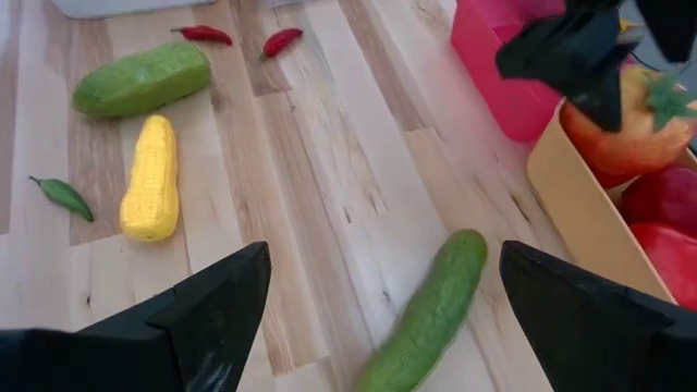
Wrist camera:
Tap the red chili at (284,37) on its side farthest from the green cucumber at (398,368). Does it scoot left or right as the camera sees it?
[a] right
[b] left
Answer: a
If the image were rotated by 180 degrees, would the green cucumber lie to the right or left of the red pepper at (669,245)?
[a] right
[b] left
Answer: a
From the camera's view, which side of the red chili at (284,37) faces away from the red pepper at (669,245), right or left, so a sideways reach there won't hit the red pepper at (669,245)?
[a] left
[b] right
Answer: a
